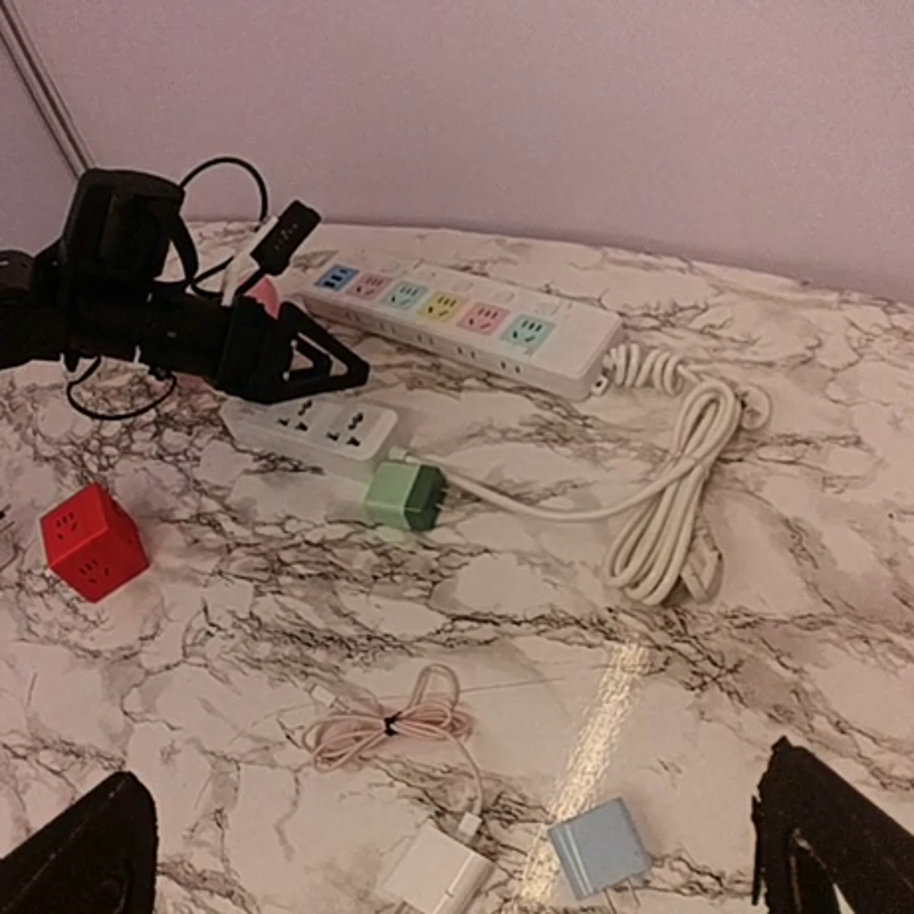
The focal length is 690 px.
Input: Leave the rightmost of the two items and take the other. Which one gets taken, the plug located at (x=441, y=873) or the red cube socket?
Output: The red cube socket.
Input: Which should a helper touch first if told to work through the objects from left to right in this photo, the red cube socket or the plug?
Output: The red cube socket.
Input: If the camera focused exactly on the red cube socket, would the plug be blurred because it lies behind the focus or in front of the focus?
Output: In front of the focus.
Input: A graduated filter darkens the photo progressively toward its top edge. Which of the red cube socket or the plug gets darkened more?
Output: The red cube socket.
